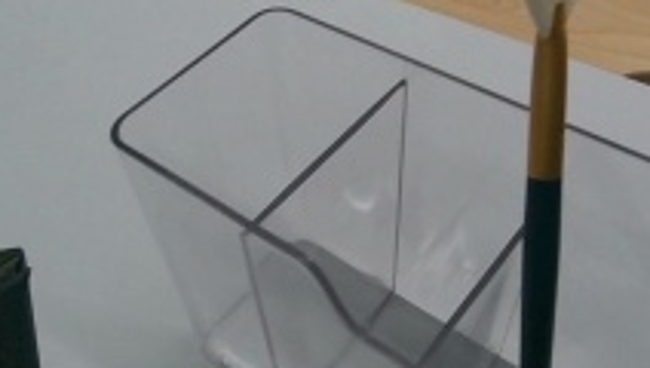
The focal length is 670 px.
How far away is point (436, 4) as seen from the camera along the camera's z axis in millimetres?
390

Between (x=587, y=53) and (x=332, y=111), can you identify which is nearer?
(x=332, y=111)

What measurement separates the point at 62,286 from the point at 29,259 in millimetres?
22

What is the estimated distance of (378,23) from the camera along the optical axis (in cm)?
34.5

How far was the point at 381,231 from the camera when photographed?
205mm

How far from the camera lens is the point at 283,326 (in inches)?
5.96

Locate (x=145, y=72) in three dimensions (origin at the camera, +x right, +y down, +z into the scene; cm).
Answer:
(-8.8, -5.4, 32.8)

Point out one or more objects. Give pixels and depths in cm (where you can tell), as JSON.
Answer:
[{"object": "clear plastic organizer", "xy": [338, 256]}, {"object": "brush", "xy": [541, 277], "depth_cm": 14.7}]

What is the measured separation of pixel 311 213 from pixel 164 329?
10.1cm

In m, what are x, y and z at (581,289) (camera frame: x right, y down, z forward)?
(0.066, 0.028, 0.172)

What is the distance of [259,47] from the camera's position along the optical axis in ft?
0.589

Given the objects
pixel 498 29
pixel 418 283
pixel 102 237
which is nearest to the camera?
pixel 418 283

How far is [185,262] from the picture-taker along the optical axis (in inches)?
6.73

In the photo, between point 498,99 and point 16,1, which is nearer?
point 498,99

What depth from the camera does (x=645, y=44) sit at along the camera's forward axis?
0.354m

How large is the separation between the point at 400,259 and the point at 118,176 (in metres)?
0.133

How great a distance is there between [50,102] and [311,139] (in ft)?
0.577

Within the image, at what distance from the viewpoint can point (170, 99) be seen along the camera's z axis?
162mm
